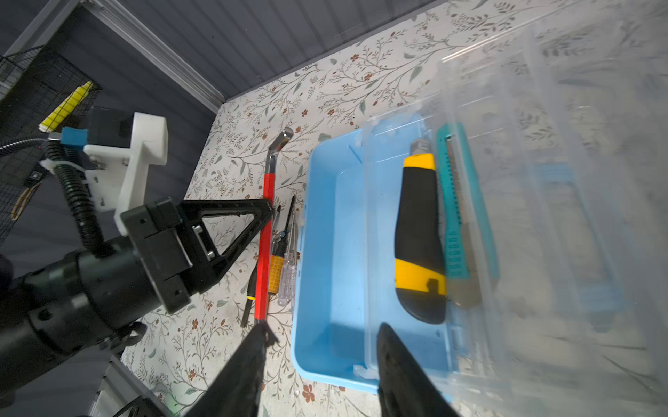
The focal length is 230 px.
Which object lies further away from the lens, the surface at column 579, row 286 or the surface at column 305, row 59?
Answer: the surface at column 305, row 59
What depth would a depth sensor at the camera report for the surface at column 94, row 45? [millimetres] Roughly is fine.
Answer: 565 millimetres
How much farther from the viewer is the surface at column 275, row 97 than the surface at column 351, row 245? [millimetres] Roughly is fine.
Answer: 274 millimetres
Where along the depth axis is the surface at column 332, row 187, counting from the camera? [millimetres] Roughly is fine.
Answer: 370 millimetres
